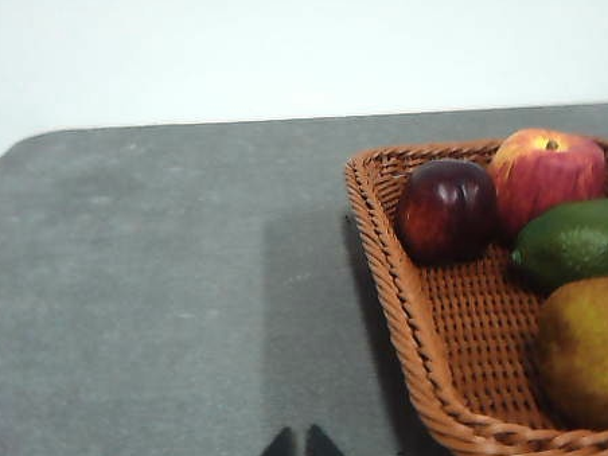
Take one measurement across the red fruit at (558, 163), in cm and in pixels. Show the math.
Physical size ≈ 6.6 cm
Endpoints: (495, 192), (598, 146)
Apparent size = √((598 - 495)² + (192 - 146)²) = 113 px
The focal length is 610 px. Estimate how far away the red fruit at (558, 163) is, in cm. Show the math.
Depth = focal length × physical size / apparent size = 610 × 6.6 / 113 = 35.6 cm
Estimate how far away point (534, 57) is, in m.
0.70
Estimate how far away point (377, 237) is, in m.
0.32
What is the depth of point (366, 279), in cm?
40.0
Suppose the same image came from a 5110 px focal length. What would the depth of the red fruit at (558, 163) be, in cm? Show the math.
Depth = focal length × physical size / apparent size = 5110 × 6.6 / 113 = 298.5 cm
